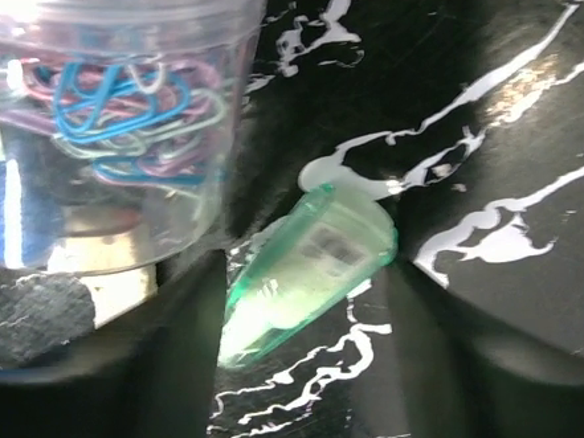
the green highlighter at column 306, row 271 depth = 5.4 inches
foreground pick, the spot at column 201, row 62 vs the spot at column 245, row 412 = The spot at column 201, row 62
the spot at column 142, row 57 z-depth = 2.7 inches
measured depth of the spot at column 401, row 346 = 4.8 inches
